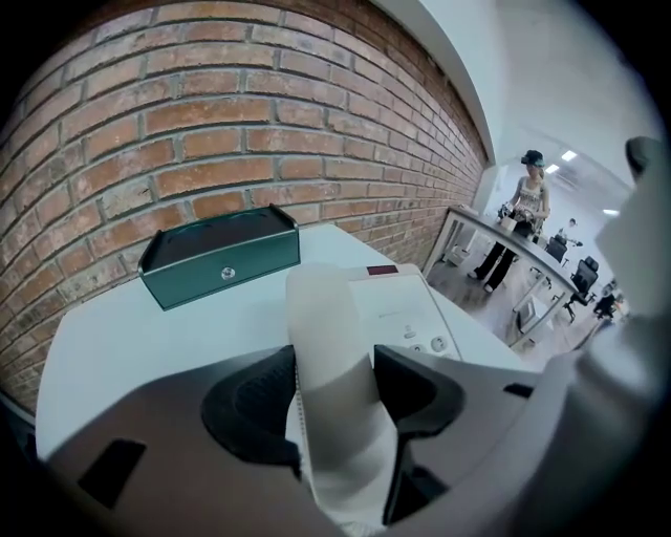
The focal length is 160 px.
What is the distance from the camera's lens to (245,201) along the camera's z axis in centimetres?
30.0

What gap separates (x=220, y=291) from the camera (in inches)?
8.66

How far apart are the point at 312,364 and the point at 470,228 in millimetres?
2734

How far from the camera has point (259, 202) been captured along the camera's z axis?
320 mm

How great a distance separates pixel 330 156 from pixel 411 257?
962 millimetres

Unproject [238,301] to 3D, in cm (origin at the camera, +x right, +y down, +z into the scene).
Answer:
(-14.4, 4.9, 21.3)

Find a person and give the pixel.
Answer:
(528,211)

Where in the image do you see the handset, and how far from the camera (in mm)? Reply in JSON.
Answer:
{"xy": [330, 350], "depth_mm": 86}

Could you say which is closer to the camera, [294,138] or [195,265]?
[195,265]

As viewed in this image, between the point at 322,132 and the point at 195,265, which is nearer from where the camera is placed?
the point at 195,265

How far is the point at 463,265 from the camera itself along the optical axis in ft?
6.105

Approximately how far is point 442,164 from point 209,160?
1065 mm

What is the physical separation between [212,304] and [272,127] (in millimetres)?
347

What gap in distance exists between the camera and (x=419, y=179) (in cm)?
64.8

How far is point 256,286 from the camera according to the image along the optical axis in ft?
0.782

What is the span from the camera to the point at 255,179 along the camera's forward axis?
287 millimetres

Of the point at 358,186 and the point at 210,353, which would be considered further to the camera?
the point at 358,186

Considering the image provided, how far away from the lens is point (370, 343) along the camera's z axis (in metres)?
0.135

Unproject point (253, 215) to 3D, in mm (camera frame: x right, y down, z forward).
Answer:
(-168, -109, 294)
